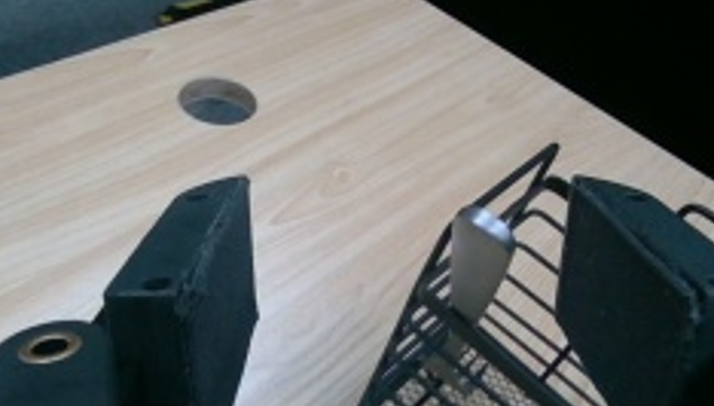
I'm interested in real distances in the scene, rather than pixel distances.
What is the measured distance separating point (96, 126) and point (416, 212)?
0.195 meters

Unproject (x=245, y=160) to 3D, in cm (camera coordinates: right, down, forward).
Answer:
(-6.6, -2.5, 40.0)

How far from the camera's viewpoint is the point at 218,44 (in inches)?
18.91

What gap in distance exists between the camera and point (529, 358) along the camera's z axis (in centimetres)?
33.5

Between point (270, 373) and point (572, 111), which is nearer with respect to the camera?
point (270, 373)

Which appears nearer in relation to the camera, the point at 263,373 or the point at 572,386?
the point at 263,373

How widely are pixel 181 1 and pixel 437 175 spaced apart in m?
1.487

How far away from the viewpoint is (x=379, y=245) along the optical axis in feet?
1.223

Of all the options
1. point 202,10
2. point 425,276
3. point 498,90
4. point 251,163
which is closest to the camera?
point 425,276

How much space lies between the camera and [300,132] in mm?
430

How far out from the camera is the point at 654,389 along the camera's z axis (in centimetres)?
8.1

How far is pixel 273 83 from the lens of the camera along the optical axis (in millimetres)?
461

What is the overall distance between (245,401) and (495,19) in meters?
1.085

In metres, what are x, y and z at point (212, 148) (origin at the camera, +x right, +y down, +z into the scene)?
(-0.086, -0.032, 0.401)

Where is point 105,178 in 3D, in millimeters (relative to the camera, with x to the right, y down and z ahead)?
(-137, -13, 365)

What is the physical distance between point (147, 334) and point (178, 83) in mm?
386

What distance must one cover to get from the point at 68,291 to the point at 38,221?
49 mm

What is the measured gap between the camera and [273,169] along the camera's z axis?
1.310 feet

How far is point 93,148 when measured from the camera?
38.0 centimetres

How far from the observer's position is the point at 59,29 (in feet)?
5.088

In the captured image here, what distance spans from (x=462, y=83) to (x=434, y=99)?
1.43 inches

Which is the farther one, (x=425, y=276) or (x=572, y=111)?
(x=572, y=111)

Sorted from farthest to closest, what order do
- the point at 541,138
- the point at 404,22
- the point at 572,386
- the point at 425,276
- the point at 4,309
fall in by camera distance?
the point at 404,22, the point at 541,138, the point at 572,386, the point at 4,309, the point at 425,276
